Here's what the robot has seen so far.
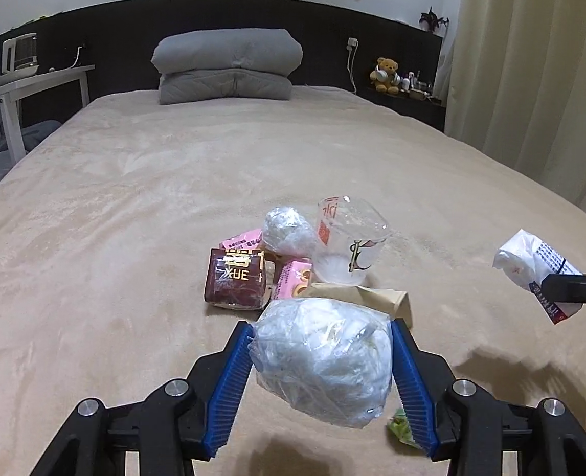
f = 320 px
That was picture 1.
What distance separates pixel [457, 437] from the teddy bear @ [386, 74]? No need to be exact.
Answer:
218 cm.
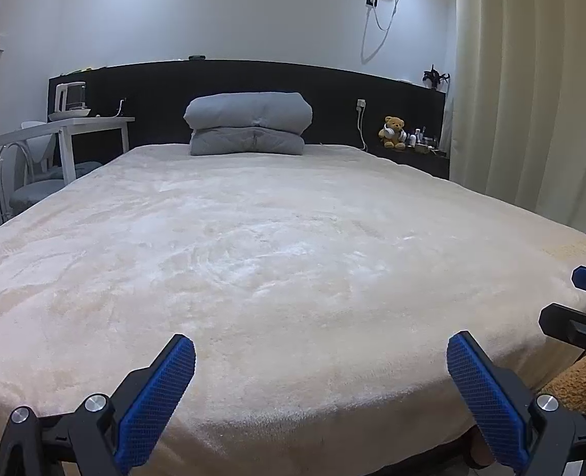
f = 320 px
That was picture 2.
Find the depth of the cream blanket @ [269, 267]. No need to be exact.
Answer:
39 cm.
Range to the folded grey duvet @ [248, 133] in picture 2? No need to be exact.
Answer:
158 cm.
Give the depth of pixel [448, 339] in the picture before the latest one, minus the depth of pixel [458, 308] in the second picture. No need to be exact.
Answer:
-8 cm.
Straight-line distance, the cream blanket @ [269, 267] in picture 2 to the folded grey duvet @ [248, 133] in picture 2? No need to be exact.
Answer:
134 cm.
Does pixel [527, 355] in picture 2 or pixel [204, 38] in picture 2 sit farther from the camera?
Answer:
Pixel [204, 38] in picture 2.
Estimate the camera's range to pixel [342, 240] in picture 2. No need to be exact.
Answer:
48 cm.
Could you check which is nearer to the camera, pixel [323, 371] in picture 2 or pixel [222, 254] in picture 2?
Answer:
Pixel [323, 371] in picture 2.
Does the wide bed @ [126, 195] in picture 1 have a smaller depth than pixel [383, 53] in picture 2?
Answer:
Yes.
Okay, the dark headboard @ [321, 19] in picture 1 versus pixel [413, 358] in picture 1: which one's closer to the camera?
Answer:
Pixel [413, 358] in picture 1.
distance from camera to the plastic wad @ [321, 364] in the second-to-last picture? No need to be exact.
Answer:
8 cm.
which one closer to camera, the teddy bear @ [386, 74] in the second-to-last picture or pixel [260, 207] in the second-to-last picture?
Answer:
Pixel [260, 207] in the second-to-last picture.
